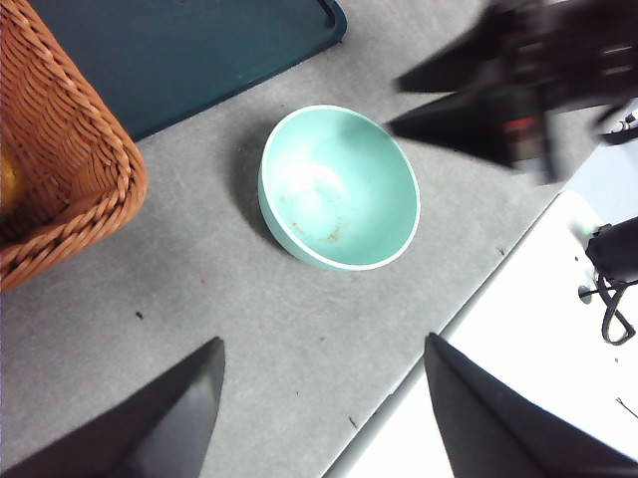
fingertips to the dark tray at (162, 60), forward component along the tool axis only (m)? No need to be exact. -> 0.25
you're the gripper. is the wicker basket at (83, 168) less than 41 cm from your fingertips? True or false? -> true
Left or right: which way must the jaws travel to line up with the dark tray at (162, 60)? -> left
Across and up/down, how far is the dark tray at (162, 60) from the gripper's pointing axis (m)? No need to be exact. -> 0.12 left, 0.08 up
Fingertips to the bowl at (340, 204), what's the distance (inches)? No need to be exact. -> 10
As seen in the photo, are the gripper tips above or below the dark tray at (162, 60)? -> below
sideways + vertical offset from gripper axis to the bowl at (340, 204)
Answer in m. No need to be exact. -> 0.01 right, 0.03 down
